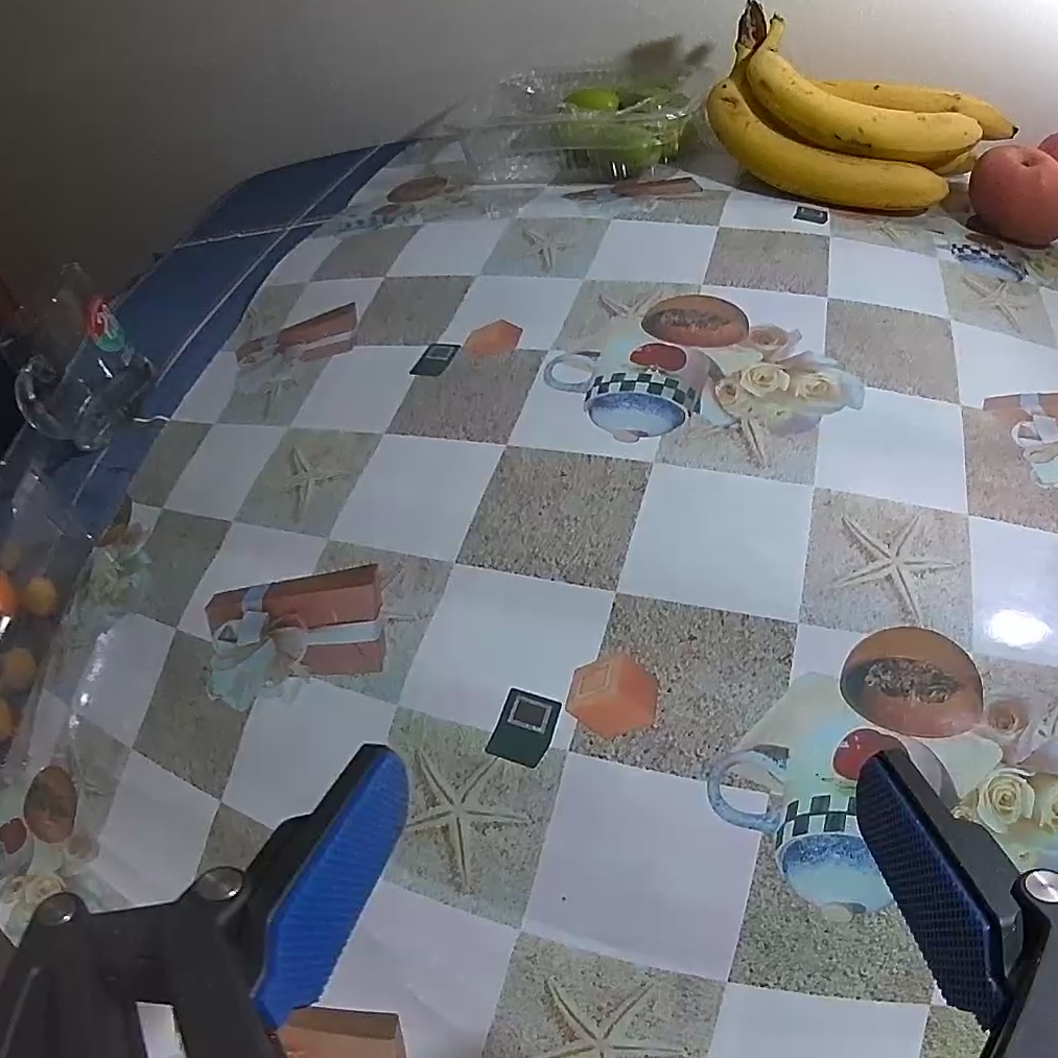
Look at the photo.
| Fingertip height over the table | 3.0 in |
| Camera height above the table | 8.2 in |
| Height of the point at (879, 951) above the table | 0.0 in |
